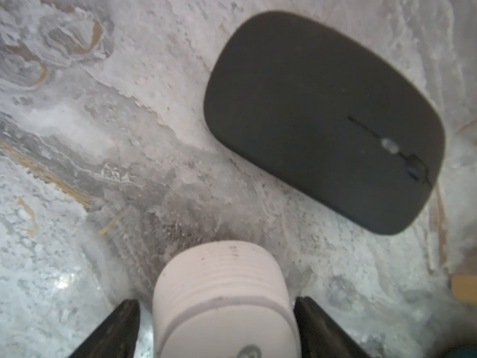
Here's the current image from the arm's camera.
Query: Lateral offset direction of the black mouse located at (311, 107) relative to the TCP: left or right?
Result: right
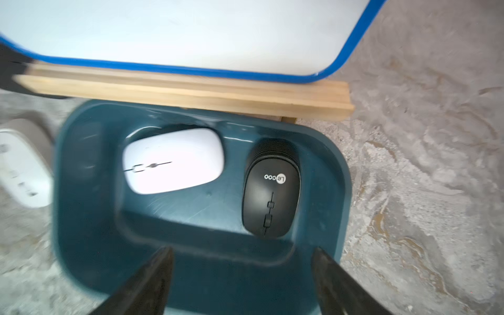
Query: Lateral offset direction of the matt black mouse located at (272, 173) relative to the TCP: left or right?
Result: right
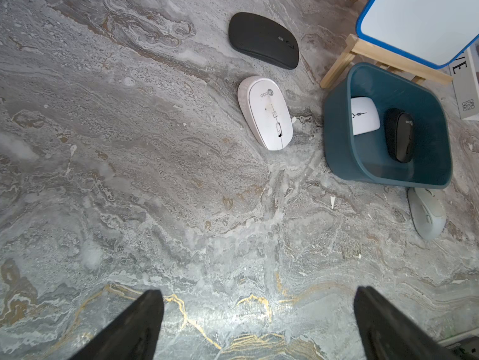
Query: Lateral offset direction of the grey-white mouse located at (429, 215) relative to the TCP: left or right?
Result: right
